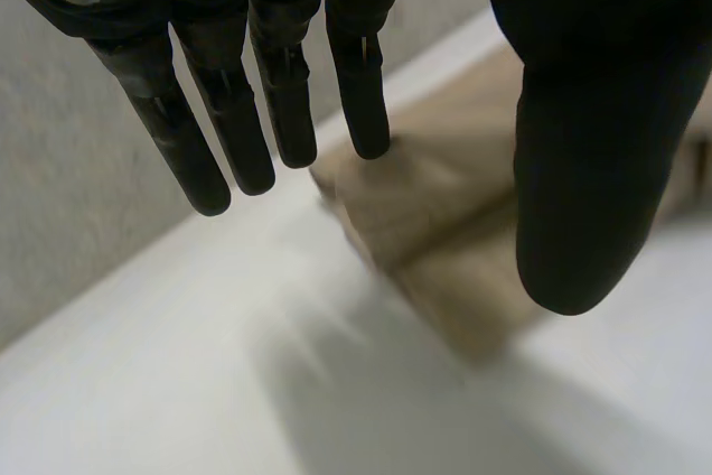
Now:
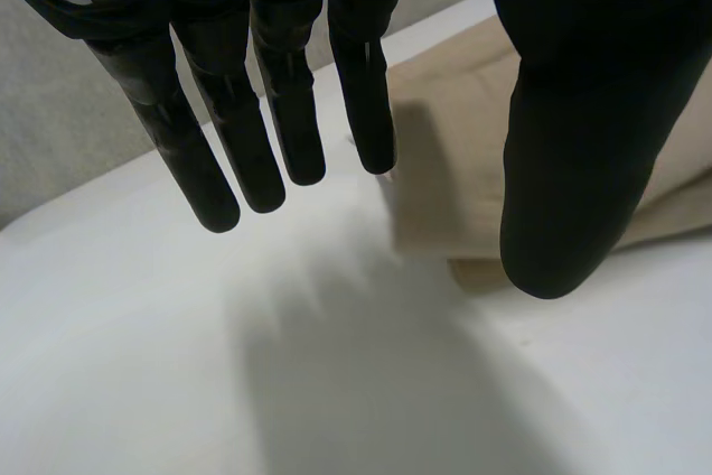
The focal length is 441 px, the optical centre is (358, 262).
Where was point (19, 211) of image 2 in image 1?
out of view
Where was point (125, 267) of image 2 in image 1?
[80, 424]
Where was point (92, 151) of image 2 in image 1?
[39, 292]
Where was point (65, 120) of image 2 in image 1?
[5, 265]
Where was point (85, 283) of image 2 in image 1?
[32, 456]
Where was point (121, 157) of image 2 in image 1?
[72, 291]
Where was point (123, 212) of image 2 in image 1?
[76, 355]
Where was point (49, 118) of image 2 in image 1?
out of view
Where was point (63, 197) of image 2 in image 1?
[11, 348]
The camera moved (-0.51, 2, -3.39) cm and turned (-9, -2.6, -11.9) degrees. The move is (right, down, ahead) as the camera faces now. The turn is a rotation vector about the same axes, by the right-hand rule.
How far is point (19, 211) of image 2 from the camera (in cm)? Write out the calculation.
Same point in image 1: out of view, so can't triangulate
Estimated depth ~ 59.0 cm
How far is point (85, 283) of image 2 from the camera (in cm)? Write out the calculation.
Same point in image 1: (32, 456)
Lens distortion: small
Corrected for the turn = (32, 456) rotated by (9, 2.6, 11.9) degrees = (51, 311)
Parallax in x = 51 - 85 = -34 px
Pixels from centre = 51 - 358 = -307 px
Depth = (focal length * move right - pixels from centre * move ahead) / parallax = (441 * (-0.51) - (-307) * (-3.39)) / (-34) = (-224.91 - 1040.73) / (-34) = -1265.64 / (-34) = 37.2 cm
